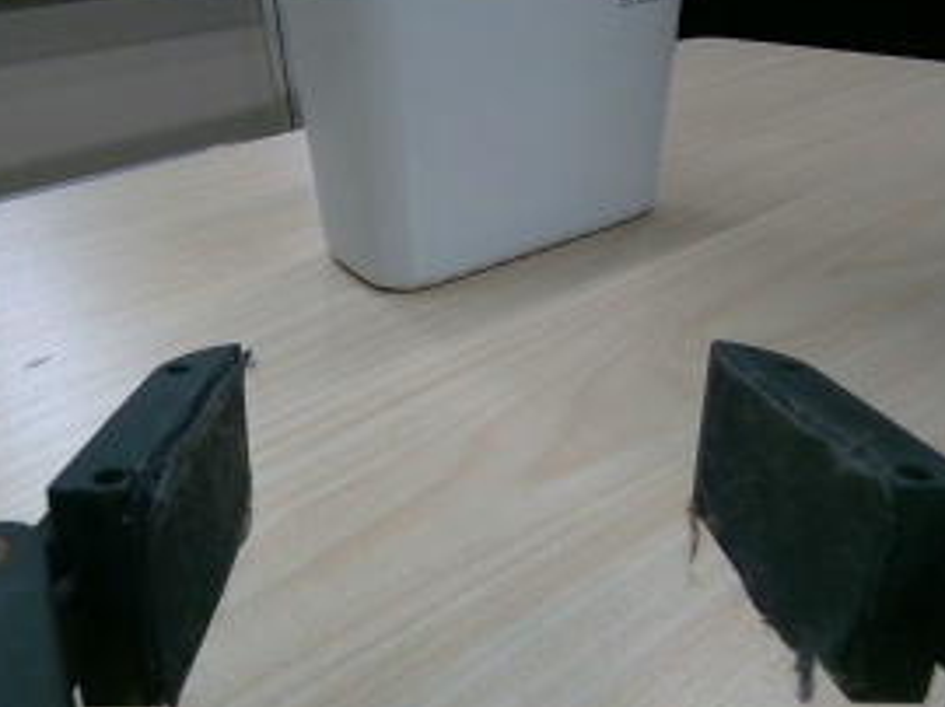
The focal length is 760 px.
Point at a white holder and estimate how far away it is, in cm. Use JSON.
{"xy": [481, 92], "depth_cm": 25.5}
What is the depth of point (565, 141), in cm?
28.3
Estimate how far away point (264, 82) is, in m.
1.561
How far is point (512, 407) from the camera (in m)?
0.220
